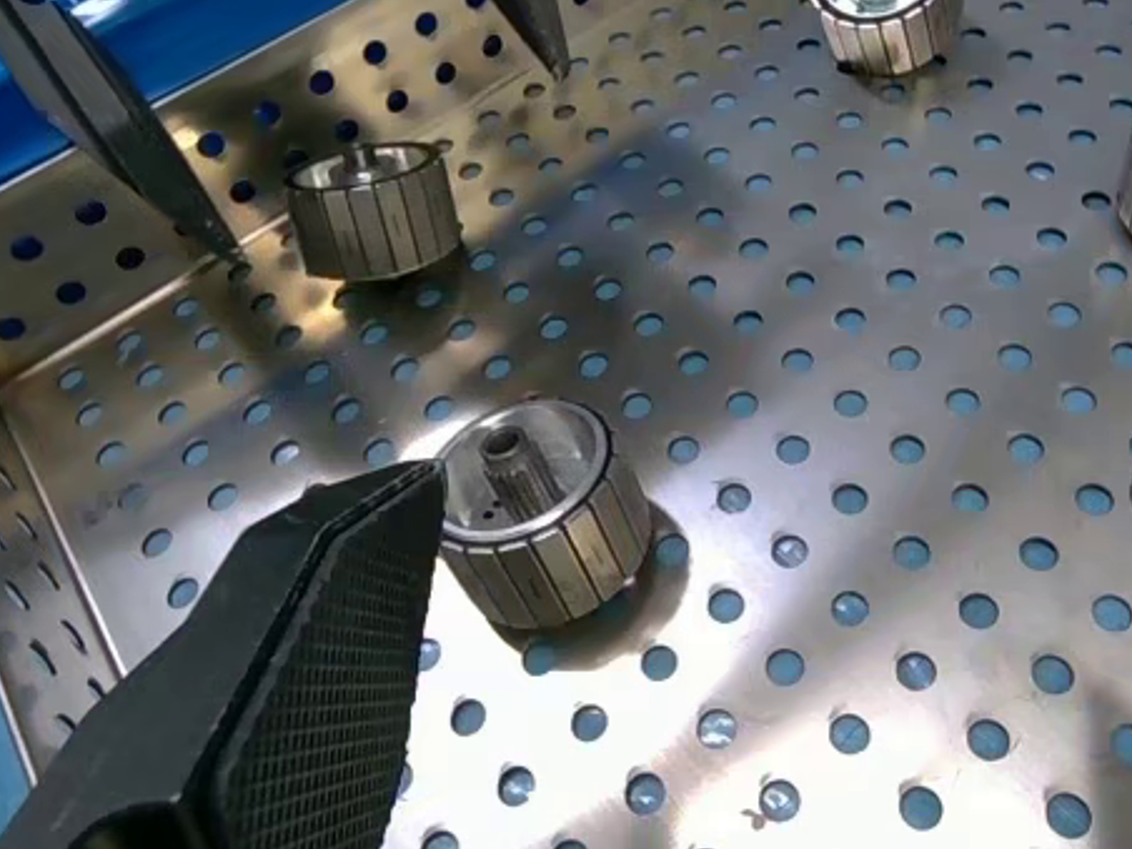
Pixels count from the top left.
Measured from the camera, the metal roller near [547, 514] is 6.3 inches away.
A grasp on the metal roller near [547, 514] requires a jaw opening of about 1.3 inches.
